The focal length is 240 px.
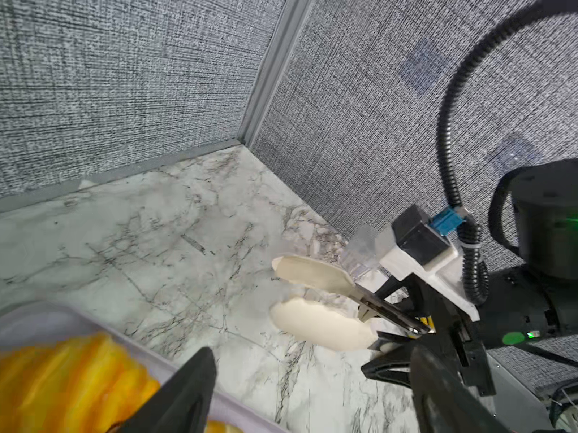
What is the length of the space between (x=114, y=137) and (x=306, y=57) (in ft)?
1.32

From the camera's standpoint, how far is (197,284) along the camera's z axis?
349 mm

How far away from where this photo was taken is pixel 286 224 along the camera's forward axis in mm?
518

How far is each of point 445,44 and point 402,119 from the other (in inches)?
5.18

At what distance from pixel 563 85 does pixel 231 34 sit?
1.855ft

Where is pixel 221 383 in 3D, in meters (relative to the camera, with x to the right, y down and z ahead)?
(-0.077, 0.184, 0.287)

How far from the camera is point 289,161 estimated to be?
0.66 meters

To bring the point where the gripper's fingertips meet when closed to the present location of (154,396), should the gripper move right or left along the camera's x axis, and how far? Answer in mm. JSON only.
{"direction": "left", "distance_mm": 47}

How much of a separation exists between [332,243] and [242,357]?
310 millimetres

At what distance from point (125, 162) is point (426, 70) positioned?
0.56 m

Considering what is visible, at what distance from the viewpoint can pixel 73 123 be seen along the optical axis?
34.7 centimetres

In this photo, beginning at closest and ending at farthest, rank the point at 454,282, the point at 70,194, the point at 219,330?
the point at 454,282 < the point at 219,330 < the point at 70,194

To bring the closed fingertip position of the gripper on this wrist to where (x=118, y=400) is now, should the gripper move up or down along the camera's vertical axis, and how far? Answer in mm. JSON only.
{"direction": "down", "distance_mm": 95}

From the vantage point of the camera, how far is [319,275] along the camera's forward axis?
0.25 meters

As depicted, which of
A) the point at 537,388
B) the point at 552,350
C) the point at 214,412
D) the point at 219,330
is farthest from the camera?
the point at 537,388

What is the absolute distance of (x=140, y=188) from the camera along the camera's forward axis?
40.8 centimetres

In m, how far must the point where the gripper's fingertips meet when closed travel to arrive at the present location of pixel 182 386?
0.04

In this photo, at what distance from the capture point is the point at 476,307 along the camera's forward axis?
0.18 meters

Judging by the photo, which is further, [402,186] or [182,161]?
[402,186]

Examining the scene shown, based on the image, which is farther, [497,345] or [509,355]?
[509,355]

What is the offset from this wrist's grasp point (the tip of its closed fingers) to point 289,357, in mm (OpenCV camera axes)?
(-5, 136, 250)

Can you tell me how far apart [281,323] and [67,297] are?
0.26 meters

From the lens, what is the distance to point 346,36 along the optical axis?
1.607 feet

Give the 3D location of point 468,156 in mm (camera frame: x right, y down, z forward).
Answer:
(360, -112, 452)

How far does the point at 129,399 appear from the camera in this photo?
224mm

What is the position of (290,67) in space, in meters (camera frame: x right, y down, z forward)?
(0.007, -0.322, 0.569)

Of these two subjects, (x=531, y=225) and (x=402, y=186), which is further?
(x=402, y=186)
